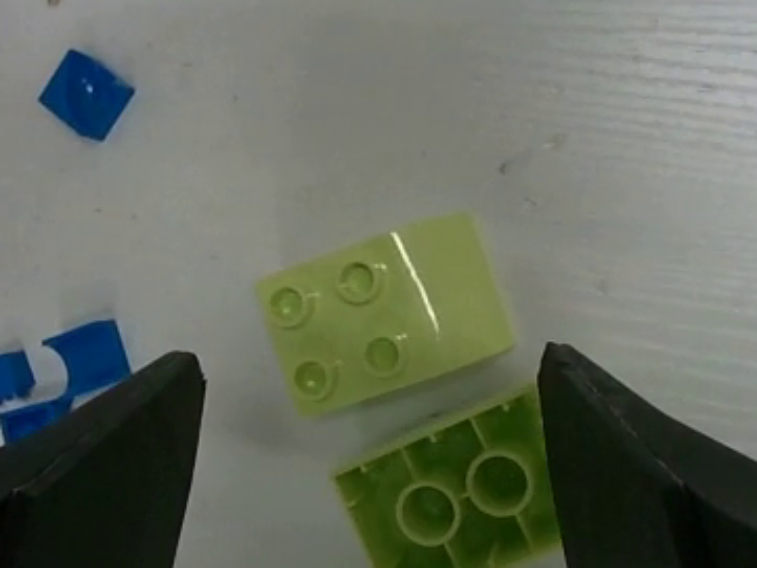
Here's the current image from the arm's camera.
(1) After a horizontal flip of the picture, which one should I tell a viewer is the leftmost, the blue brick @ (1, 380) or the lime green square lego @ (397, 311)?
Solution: the lime green square lego
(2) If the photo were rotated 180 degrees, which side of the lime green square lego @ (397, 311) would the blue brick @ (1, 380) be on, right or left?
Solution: right
